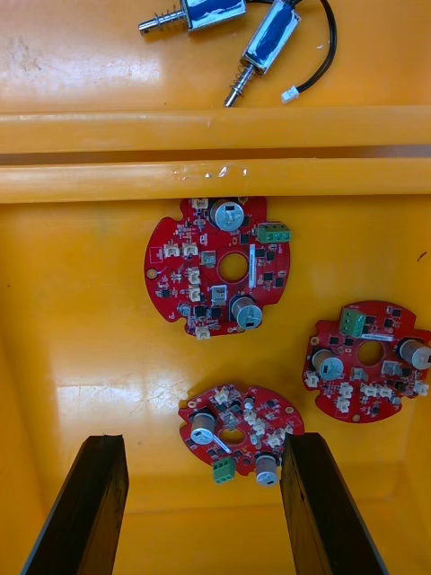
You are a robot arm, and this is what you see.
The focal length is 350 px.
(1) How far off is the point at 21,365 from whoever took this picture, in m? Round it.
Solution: 0.25 m
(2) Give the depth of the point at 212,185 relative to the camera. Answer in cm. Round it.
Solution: 15 cm
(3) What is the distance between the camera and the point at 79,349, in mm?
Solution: 242 mm
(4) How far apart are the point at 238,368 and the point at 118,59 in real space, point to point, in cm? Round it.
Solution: 20 cm
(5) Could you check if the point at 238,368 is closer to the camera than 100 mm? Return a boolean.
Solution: False
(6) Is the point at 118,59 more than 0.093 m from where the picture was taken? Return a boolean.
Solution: True
